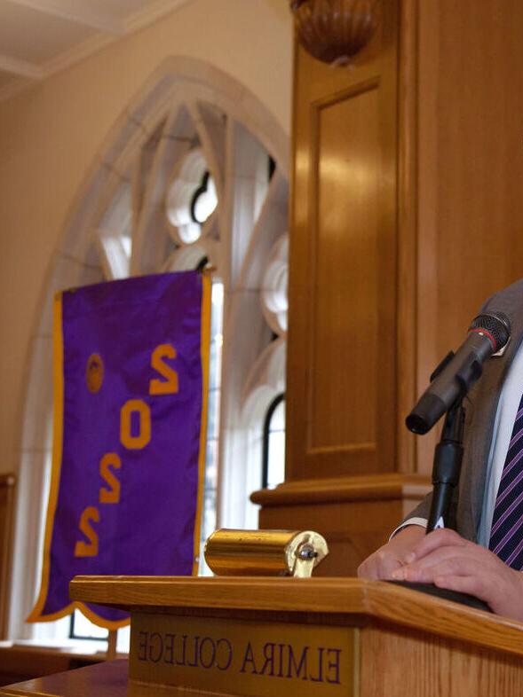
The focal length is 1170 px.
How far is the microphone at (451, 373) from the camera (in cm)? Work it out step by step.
Edge pixels: (503, 315), (411, 433)
Actual span across the line of sight: about 18.4 cm
Span in pixels = sqrt((503 - 411)^2 + (433 - 315)^2) = 150 px
Depth = focal length * actual span / span in pixels = 1170 * 18.4 / 150 = 143.5 cm
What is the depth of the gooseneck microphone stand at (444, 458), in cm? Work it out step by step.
Edge pixels: (453, 406), (440, 528)
Actual span across the line of sight: about 15.9 cm
Span in pixels = sqrt((453 - 440)^2 + (528 - 406)^2) = 123 px
Depth = focal length * actual span / span in pixels = 1170 * 15.9 / 123 = 151.2 cm
